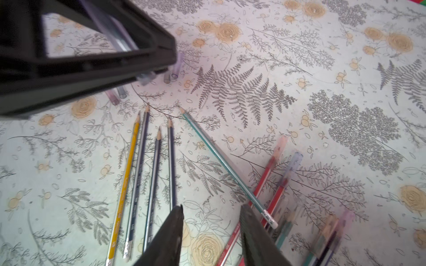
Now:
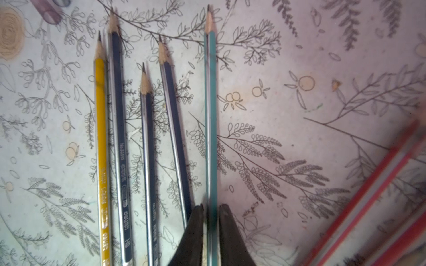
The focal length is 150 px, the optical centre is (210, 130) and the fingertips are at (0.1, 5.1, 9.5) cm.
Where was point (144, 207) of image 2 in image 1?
[146, 203]
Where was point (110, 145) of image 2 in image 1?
[132, 166]
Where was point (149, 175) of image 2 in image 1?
[153, 182]
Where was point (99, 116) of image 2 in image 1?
[131, 149]
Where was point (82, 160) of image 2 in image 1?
[111, 175]
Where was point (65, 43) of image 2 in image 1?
[118, 113]
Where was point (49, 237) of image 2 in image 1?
[68, 233]
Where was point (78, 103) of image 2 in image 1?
[117, 143]
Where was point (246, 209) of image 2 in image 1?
[204, 200]
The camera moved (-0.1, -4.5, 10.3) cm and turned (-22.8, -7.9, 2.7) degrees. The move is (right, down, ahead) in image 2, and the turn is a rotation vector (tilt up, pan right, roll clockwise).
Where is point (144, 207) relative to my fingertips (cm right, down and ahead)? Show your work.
Same point in image 1: (146, 203)
Lens distortion: small
Without the rotation = (146, 203) rotated by (22.8, 7.9, -2.7) degrees = (176, 139)
Shift in y = 139 - 207 = -68 px
Pixels from centre = 139 - 130 = 9 px
Depth = (focal length × move down - pixels from centre × move ahead) / shift = (150 × (-4.5) - 9 × 10.3) / (-68) = (-675 - 92.7) / (-68) = -767.7 / (-68) = 11.3 cm
Right of the camera ≈ -5.0 cm
Down from the camera ≈ 5.4 cm
From the fingertips = (right, down, depth) - fingertips = (-5.0, 5.4, 11.3) - (0.1, 5.1, 9.5) = (-5.1, 0.3, 1.8) cm
Is that point where the fingertips would close? no
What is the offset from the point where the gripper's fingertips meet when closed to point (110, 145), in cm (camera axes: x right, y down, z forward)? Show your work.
Same point in image 1: (132, 166)
Lens distortion: small
Without the rotation = (132, 166) rotated by (22.8, 7.9, -2.7) degrees = (158, 108)
Shift in x = 158 - 110 = 48 px
Pixels from centre = 158 - 210 = -52 px
Depth = (focal length × move right - pixels from centre × move ahead) / shift = (150 × (-0.1) - (-52) × 10.3) / 48 = (-15 - (-535.6)) / 48 = 520.6 / 48 = 10.8 cm
Right of the camera = (x - centre x) × depth / focal length = (110 - 210) × 10.8 / 150 = -7.2 cm
Down from the camera = (y - centre y) × depth / focal length = (145 - 130) × 10.8 / 150 = 1.1 cm
From the fingertips = (right, down, depth) - fingertips = (-7.2, 1.1, 10.8) - (0.1, 5.1, 9.5) = (-7.3, -4.0, 1.3) cm
Is that point where the fingertips would close? no
